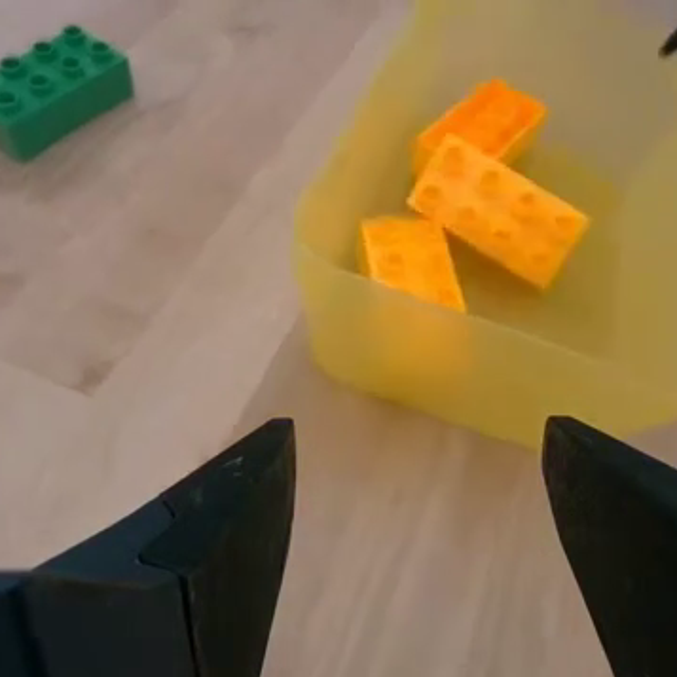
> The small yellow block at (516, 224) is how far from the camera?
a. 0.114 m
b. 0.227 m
b
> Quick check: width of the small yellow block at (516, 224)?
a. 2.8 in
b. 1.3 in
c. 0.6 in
b
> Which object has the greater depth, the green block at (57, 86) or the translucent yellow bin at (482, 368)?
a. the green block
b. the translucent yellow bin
a
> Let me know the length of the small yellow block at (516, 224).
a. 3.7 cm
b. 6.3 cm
b
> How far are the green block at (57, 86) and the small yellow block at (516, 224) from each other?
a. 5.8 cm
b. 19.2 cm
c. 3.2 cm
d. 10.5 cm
b
